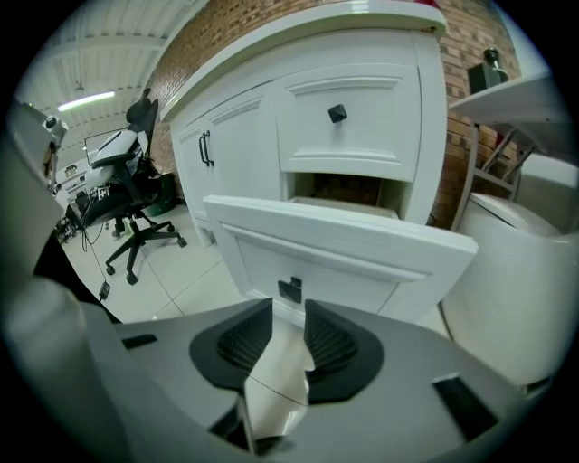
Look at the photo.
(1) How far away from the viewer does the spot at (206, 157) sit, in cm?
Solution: Approximately 37.9 cm
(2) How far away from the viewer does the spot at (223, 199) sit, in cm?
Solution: Approximately 15.0 cm
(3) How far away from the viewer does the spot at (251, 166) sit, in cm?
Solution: Approximately 34.4 cm
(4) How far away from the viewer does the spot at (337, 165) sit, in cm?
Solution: Approximately 24.9 cm
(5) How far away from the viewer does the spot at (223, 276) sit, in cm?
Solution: Approximately 55.7 cm
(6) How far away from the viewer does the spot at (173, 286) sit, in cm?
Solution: Approximately 50.0 cm
